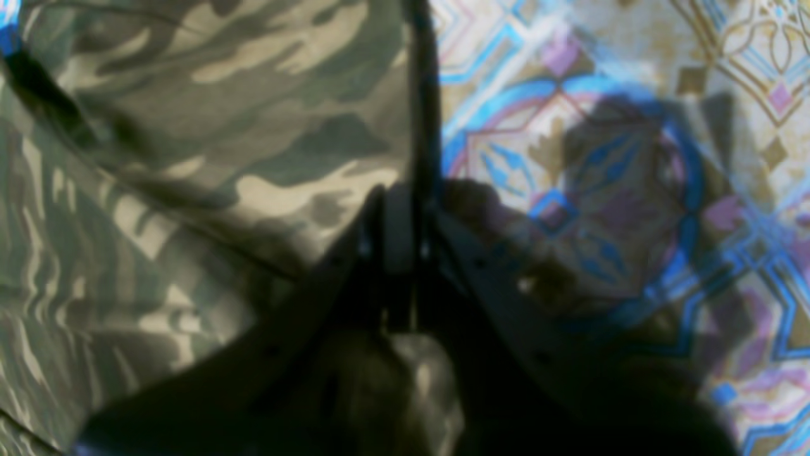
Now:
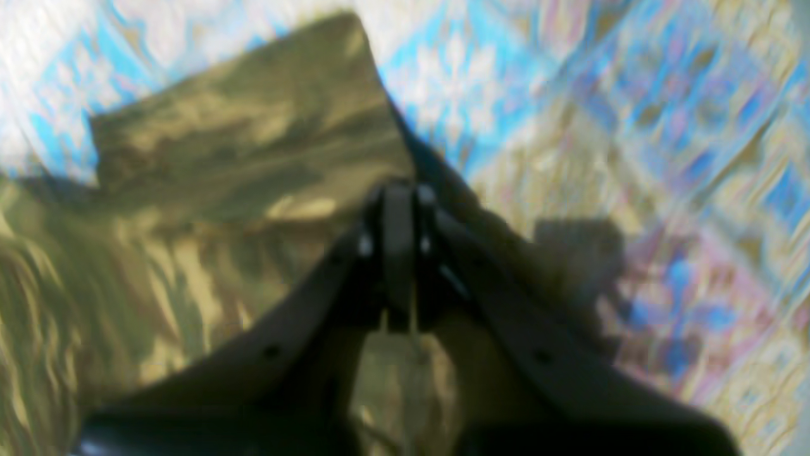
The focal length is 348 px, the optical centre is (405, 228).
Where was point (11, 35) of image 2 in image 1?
out of view
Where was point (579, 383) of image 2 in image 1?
on the gripper
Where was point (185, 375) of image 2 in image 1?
on the gripper
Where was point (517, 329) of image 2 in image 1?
on the gripper
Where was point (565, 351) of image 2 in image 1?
on the gripper
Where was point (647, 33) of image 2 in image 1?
out of view
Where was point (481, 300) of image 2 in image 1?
on the gripper
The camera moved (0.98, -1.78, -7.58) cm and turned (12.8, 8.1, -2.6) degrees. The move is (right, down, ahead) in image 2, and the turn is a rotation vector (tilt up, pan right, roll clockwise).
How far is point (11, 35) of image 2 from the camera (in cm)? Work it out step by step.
In image 1: out of view, so can't triangulate
Depth: about 22.2 cm
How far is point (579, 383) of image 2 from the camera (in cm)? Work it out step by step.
In image 1: it moves with the camera, so can't triangulate
Depth: about 5.2 cm
